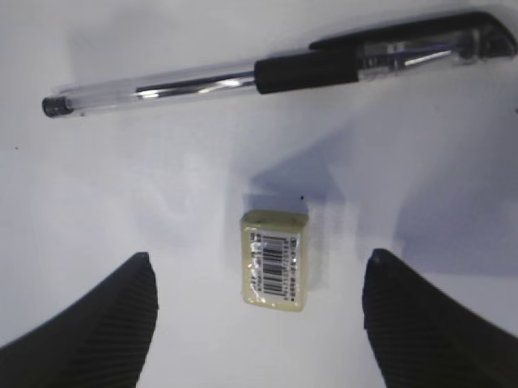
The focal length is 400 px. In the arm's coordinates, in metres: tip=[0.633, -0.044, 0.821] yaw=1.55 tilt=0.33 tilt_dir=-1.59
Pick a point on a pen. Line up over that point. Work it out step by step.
Pen: at (275, 72)
Where the gripper would land: (268, 240)
Offset right in the image ≈ -0.001 m
Offset up in the image ≈ 0.054 m
Image right, in the arm's axes = (cos(yaw), sin(yaw)) = (cos(1.55), sin(1.55)) = (0.021, 1.000)
Image up, in the arm's axes = (-sin(yaw), cos(yaw)) = (-1.000, 0.021)
Move = offset right × image right + offset up × image up = -0.001 × (0.021, 1.000) + 0.054 × (-1.000, 0.021) = (-0.054, 0.000) m
Goal = tip + move = (0.633, -0.044) + (-0.054, 0.000) = (0.579, -0.044) m
Distance to move = √((-0.054)² + 0.000²) = 0.054 m
Lined up to begin with (within 0.02 m)? 0.054 ≥ 0.02, so no
